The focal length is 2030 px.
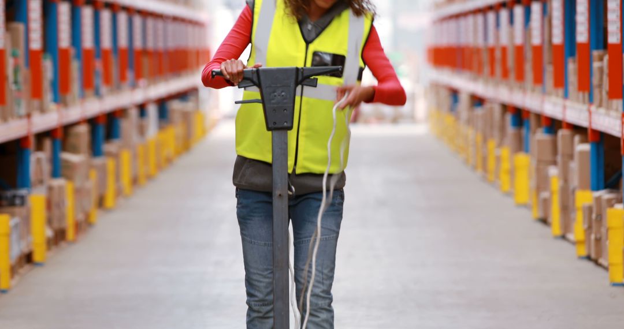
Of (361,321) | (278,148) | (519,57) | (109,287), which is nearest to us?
(278,148)

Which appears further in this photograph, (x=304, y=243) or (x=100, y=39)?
(x=100, y=39)

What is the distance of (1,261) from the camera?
11754mm

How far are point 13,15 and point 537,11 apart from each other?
431 centimetres

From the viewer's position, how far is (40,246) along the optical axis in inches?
545

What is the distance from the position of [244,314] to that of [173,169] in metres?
16.2

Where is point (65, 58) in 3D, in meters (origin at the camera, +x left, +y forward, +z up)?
(2.02, 16.53, 0.87)

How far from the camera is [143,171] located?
2343cm

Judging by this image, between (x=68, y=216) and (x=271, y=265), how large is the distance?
8.96m

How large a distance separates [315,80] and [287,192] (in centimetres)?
35

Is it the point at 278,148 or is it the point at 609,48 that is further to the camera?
the point at 609,48

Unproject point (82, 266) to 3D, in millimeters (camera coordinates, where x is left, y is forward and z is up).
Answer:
(1572, 13865, -698)

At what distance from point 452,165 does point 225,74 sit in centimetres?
2102

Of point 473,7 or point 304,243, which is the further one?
point 473,7

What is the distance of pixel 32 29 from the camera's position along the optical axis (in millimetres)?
14239

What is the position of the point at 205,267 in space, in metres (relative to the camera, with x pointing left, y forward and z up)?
(0.71, 13.60, -0.69)

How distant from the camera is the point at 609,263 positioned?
11.7m

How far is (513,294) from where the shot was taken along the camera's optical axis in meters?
11.7

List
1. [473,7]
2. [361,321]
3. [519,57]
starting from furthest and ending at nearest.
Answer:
1. [473,7]
2. [519,57]
3. [361,321]

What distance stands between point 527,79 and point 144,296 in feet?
24.0

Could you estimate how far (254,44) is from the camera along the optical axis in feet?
21.2

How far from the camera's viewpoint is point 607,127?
1233 centimetres

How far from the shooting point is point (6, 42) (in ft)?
41.5
